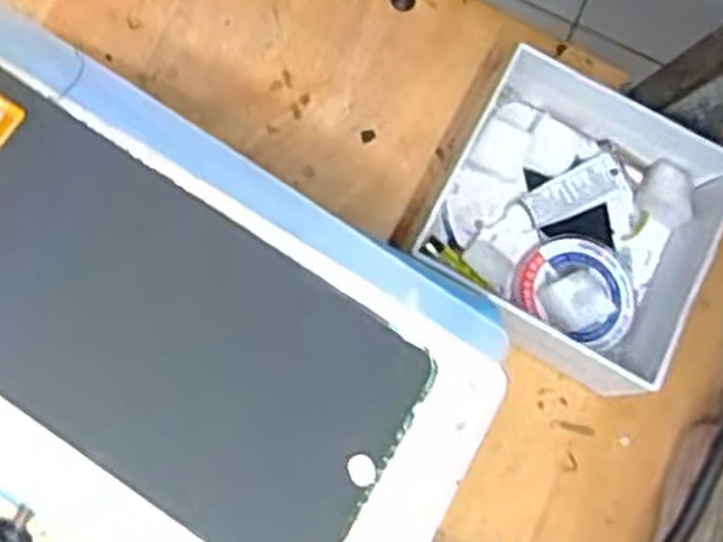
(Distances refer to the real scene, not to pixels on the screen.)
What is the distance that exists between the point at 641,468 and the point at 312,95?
0.200 metres

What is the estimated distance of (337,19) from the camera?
0.413m

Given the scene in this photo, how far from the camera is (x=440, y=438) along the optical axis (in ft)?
0.838

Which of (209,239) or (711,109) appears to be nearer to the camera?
(209,239)

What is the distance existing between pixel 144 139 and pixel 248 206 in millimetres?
35

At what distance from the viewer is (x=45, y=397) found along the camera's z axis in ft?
0.777

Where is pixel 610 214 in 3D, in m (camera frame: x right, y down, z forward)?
(0.105, -0.026, 0.416)

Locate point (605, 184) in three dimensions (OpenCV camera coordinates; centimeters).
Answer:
(10.3, -3.9, 41.5)

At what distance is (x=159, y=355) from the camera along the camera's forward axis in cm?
24.5

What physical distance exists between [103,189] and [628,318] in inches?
9.34

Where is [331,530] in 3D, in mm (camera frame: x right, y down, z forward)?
(-9, 65, 245)

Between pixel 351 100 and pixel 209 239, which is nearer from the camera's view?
pixel 209 239

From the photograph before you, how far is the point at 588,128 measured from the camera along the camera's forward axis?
0.413 metres

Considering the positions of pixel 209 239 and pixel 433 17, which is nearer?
pixel 209 239

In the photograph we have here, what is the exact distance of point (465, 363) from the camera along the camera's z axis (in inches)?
10.22

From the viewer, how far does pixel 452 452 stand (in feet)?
0.840

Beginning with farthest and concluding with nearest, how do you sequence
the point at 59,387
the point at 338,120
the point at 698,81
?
the point at 338,120 > the point at 698,81 > the point at 59,387

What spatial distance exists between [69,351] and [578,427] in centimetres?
23.1

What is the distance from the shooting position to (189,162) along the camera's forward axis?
254mm

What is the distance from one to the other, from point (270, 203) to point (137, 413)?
0.221 feet

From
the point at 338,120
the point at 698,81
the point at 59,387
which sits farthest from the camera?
the point at 338,120

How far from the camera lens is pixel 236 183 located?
0.843 feet

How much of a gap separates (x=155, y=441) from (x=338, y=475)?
0.048 meters
